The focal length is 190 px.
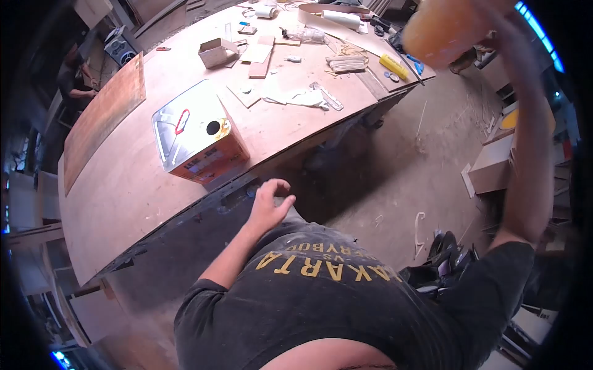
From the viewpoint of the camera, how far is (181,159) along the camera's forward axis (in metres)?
0.45

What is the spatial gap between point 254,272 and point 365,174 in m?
1.53

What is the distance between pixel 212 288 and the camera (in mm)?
324

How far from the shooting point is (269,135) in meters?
0.73

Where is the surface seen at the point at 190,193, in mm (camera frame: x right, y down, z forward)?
(-423, 28, 691)

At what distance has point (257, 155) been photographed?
719mm

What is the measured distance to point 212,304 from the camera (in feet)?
0.75

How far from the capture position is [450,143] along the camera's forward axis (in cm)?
166.0

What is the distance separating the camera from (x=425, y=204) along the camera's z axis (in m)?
1.56

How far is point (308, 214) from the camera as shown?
153.4cm

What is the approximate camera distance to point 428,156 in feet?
5.31

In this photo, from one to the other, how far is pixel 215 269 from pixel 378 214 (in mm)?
1477

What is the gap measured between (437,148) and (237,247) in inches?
85.17

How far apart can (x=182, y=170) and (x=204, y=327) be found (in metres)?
0.44

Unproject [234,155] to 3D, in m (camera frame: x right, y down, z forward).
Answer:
(-0.206, -0.107, 0.626)

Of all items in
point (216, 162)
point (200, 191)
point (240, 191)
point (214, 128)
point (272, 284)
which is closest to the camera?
point (272, 284)

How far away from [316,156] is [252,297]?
1.43 metres

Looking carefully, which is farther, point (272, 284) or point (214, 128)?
point (214, 128)

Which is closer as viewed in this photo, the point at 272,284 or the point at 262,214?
the point at 272,284

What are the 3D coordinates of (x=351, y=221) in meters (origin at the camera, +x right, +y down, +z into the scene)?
(0.485, 0.293, 1.536)

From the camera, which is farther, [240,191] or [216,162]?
[240,191]

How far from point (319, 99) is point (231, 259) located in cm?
68.5

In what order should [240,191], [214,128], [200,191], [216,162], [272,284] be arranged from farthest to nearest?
[240,191] → [200,191] → [216,162] → [214,128] → [272,284]
